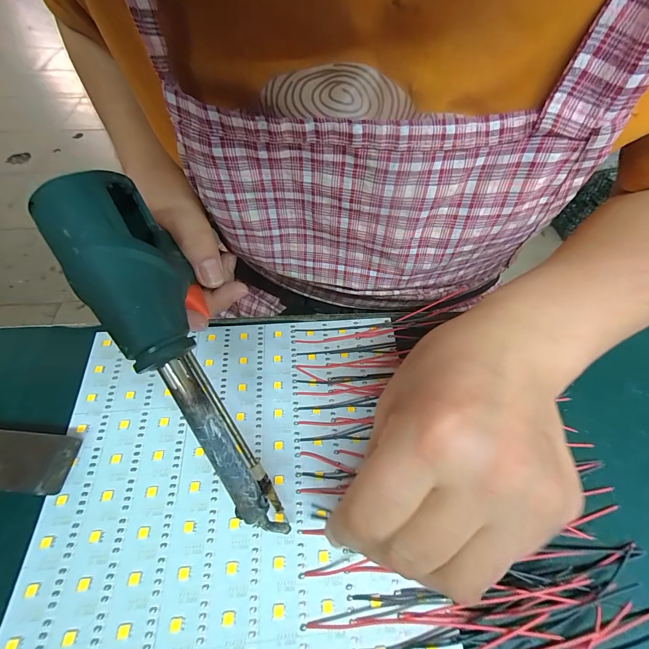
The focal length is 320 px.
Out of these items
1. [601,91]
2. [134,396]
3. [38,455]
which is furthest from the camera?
[134,396]

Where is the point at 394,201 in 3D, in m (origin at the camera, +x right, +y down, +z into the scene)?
(0.038, -0.066, 0.169)

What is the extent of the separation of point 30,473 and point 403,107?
26.6 cm

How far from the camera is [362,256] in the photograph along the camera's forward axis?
20.7 centimetres

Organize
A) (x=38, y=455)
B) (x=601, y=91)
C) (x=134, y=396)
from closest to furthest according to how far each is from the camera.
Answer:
(x=601, y=91)
(x=38, y=455)
(x=134, y=396)

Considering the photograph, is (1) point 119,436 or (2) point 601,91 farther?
(1) point 119,436

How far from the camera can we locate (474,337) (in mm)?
132

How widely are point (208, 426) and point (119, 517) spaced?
0.090 metres

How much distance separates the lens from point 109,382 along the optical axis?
0.687ft

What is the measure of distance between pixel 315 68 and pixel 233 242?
0.343ft

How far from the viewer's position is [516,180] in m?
0.158

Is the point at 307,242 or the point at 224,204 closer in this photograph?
the point at 224,204

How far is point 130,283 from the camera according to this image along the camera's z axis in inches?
5.27

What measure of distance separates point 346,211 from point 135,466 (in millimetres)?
193

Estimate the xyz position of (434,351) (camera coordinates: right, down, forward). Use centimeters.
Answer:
(4.8, 1.1, 13.6)

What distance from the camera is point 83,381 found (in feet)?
0.683

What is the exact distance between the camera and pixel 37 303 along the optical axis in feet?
3.992

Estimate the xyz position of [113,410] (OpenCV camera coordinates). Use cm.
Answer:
(-13.4, 5.5, 20.2)

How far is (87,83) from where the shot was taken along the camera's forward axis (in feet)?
0.926

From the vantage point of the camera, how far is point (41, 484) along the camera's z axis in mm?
165

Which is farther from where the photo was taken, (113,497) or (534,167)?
(113,497)

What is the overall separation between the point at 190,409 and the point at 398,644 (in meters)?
0.147
